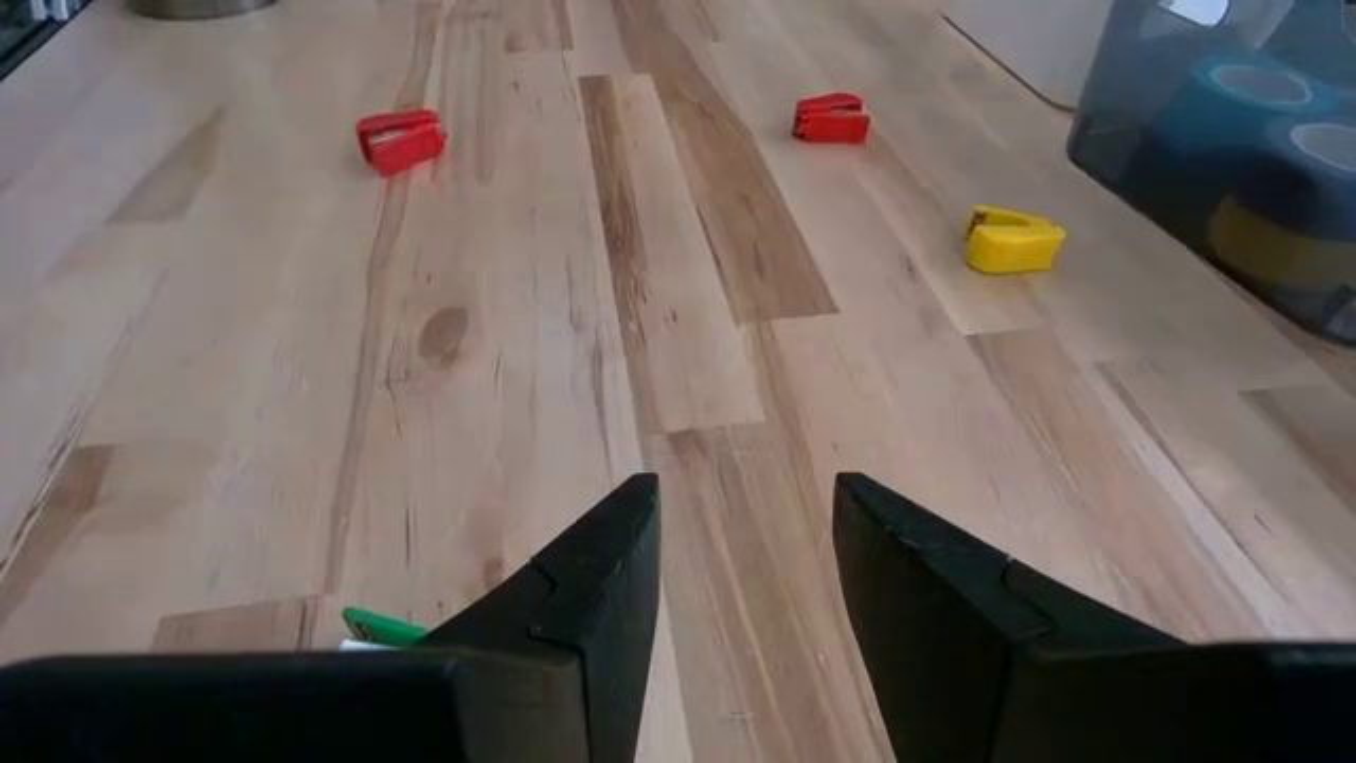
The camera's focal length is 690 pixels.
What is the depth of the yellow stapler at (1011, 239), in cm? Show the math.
Actual size ≈ 4.1 cm
Edge pixels: (967, 239), (1064, 239)
Size in pixels = 1064 - 967 = 97 px
Distance = focal length * actual size / size in pixels = 690 * 4.1 / 97 = 29.2 cm
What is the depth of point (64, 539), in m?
0.194
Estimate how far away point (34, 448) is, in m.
0.214
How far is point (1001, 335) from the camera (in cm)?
27.1
